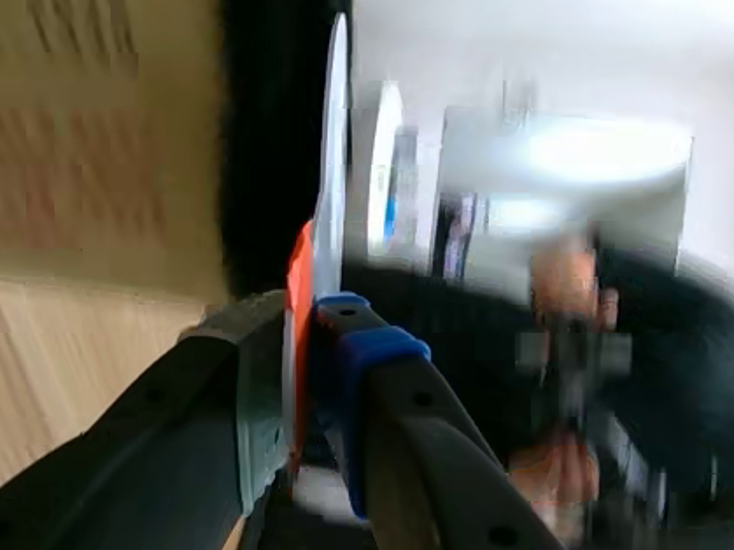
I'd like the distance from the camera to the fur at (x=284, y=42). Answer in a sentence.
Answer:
Its depth is about 11.4cm.
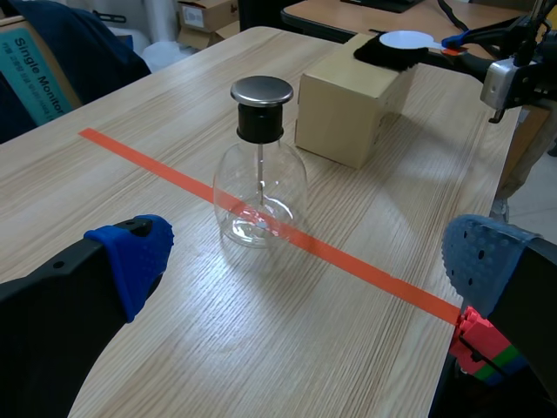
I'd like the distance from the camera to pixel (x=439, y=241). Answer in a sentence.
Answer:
Its depth is about 36.2cm.
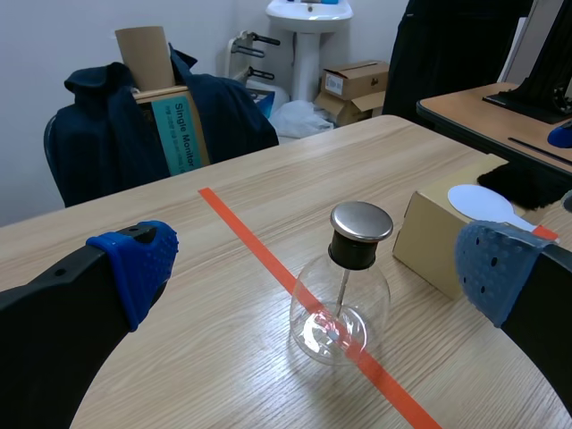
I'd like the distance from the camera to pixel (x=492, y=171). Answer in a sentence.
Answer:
Its depth is about 43.5cm.
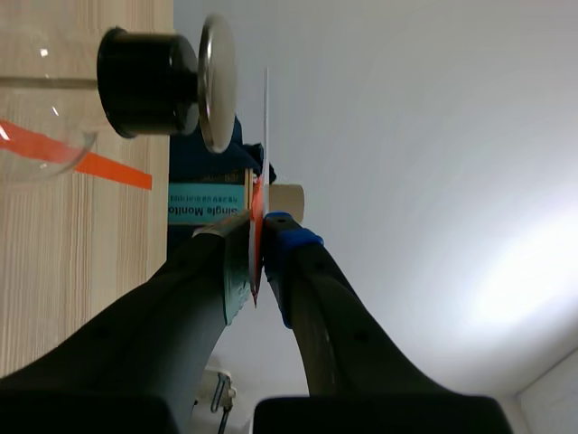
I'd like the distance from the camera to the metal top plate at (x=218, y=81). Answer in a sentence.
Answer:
Its depth is about 12.5cm.
